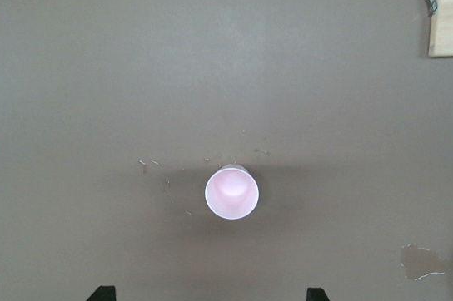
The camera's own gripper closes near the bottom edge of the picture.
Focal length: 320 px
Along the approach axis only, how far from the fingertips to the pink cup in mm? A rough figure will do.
Only counting the approach direction, the pink cup is forward of the fingertip plane by 371 millimetres.
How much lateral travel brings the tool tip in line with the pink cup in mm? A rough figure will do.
The left/right gap between the gripper fingers and the pink cup measures 7 millimetres to the right.
